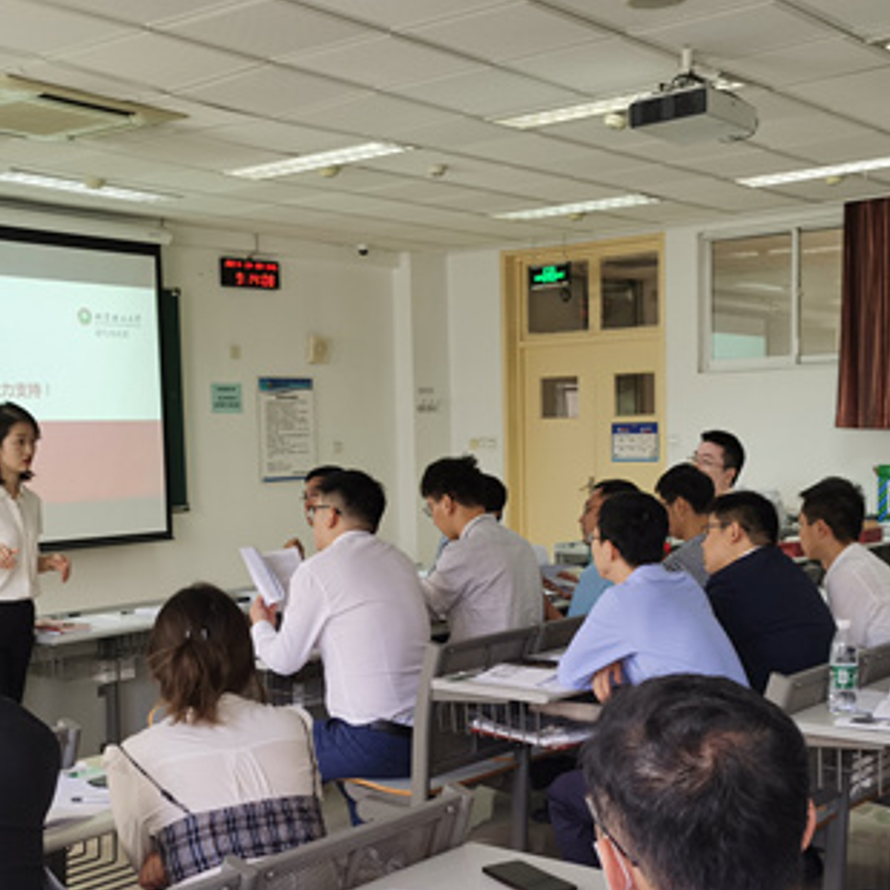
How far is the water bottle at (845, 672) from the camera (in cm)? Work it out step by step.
Edge pixels: (843, 620), (843, 713)
Actual size ≈ 22.5 cm
Size in the image = 713 - 620 = 93 px
Focal length ≈ 1430 px
Distance = focal length × actual size / size in the image = 1430 × 22.5 / 93 = 346.0 cm
